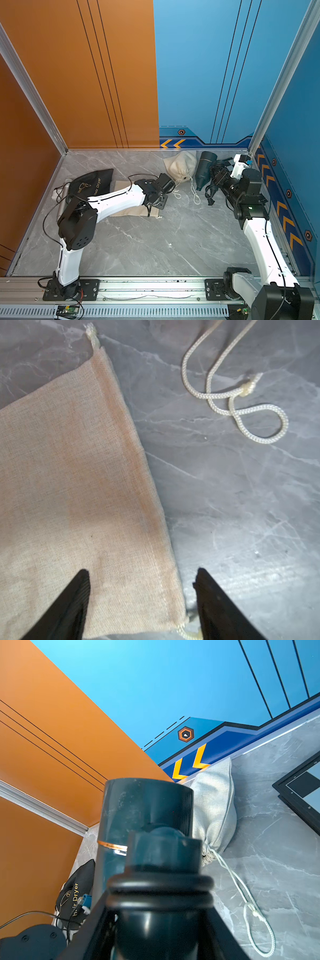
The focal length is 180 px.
| fingertip-to-flat beige woven-cloth pouch @ 37,485 distance | 131 millimeters. |
